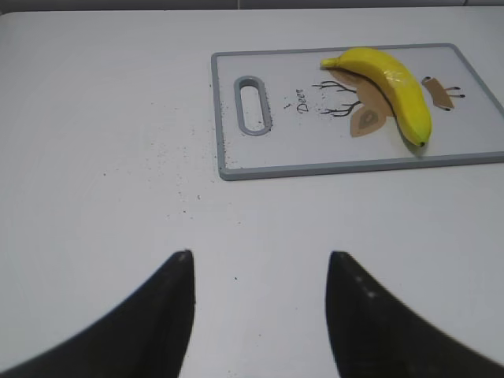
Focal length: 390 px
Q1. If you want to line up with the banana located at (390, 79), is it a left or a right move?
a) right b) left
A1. a

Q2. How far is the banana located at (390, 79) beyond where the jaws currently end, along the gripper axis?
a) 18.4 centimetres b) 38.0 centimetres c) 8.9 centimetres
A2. b

